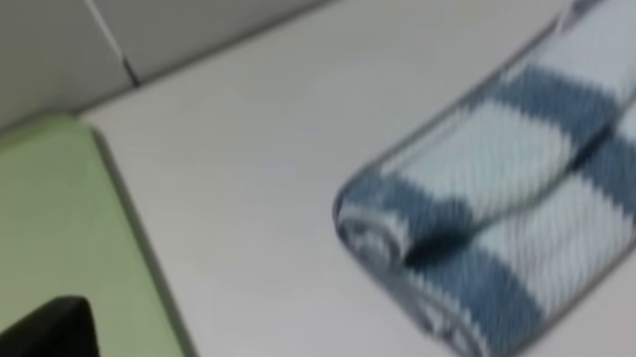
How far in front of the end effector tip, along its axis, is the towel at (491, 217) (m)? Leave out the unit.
0.310
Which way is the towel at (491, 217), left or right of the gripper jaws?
right
